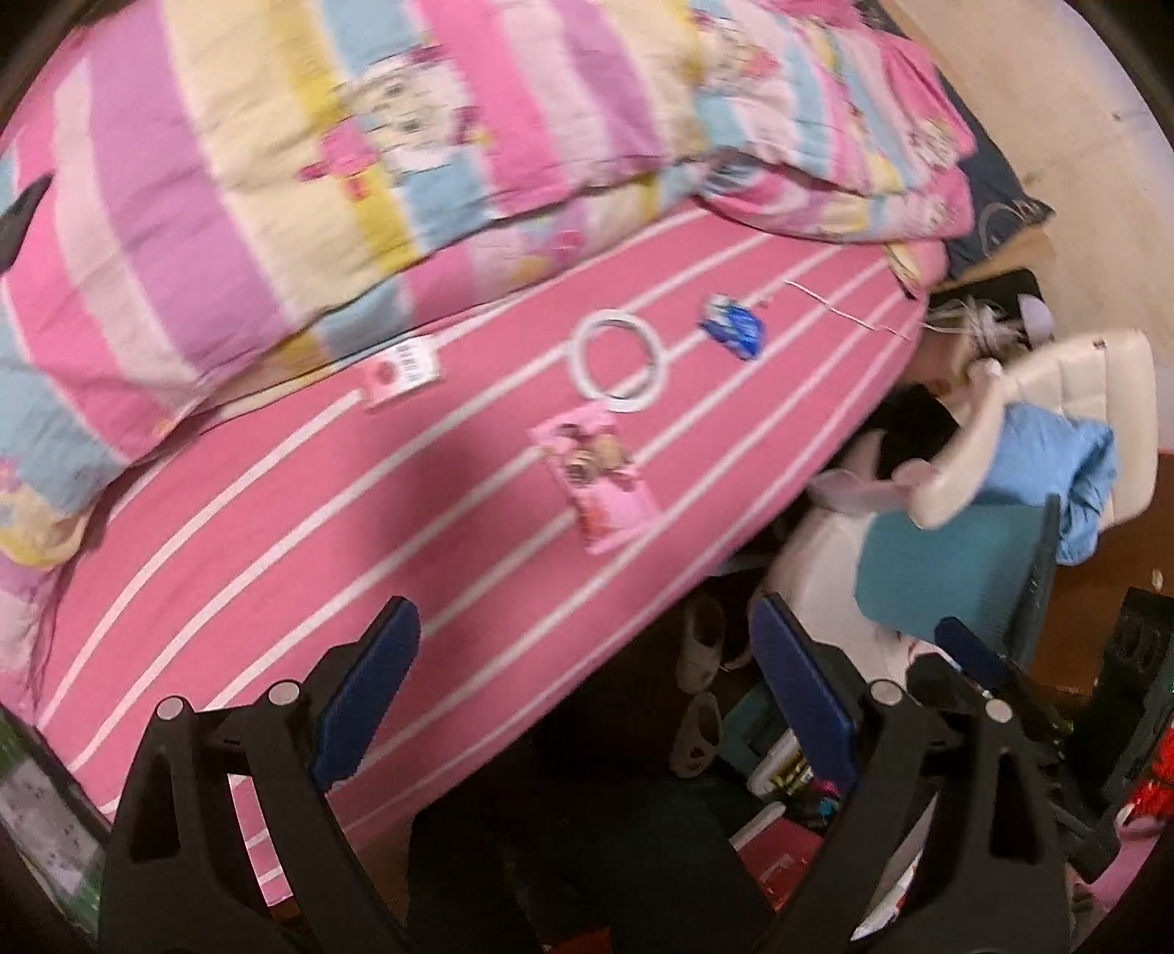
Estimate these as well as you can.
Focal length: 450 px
### If the photo were rotated 180 degrees, would the small pink tag located at column 400, row 371 be to the left or right of the pink snack wrapper located at column 599, row 474? Format: JSON
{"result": "right"}

### If a robot planned a grasp for the pink snack wrapper located at column 599, row 474 assuming it was the size of the small pink tag located at column 400, row 371, would it underestimate or overestimate the object's width? Format: JSON
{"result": "underestimate"}

### Should the robot plan a wider path for the small pink tag located at column 400, row 371 than for the pink snack wrapper located at column 599, row 474? Format: JSON
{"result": "no"}

### If the arm must approach the crumpled blue wrapper located at column 734, row 327 from the side without crossing over the small pink tag located at column 400, row 371 in the image, should it come from the left or right? Format: JSON
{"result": "right"}

